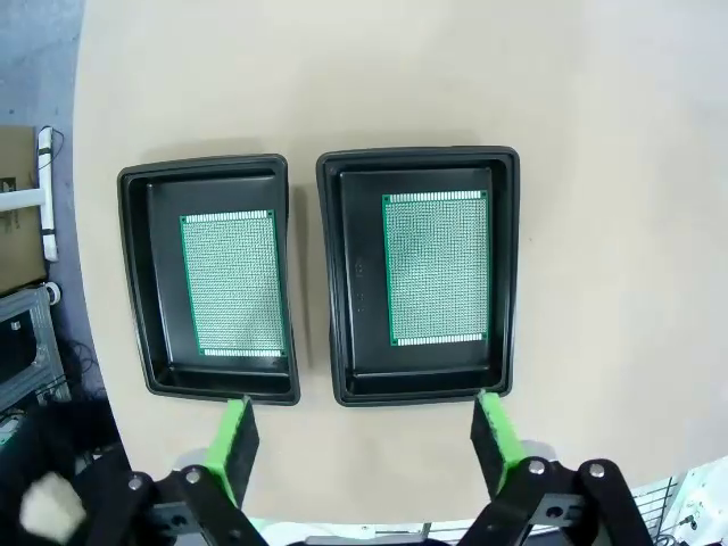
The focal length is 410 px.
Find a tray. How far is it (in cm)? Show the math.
Pixel: (378, 372)
Edges: (329, 279), (516, 269)
Span in pixels = √((516 − 329)² + (279 − 269)²) = 187 px
Physical span ≈ 13.5 cm
Distance = focal length × physical span ÷ span in pixels = 410 × 13.5 ÷ 187 = 29.6 cm
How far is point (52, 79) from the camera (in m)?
1.070
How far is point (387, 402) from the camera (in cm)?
30.9
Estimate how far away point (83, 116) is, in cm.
27.0
